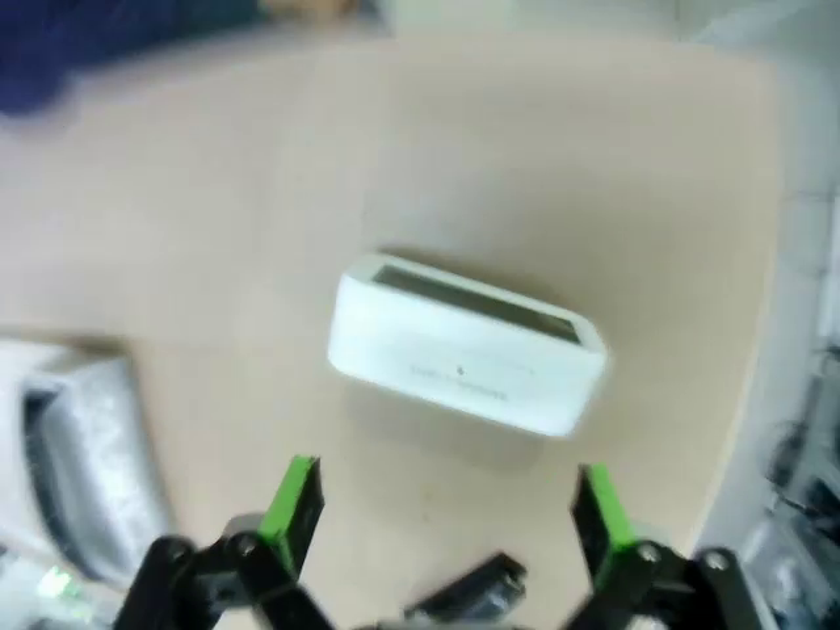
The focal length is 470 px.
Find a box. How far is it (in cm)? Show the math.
Position in the image: (466, 344)
Edges: (335, 305), (597, 385)
Apparent size = sqrt((597 - 335)^2 + (385 - 305)^2) = 274 px
Actual size ≈ 13.2 cm
Distance = focal length * actual size / apparent size = 470 * 13.2 / 274 = 22.6 cm
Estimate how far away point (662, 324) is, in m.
0.268
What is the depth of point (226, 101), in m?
0.261
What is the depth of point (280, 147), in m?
0.266
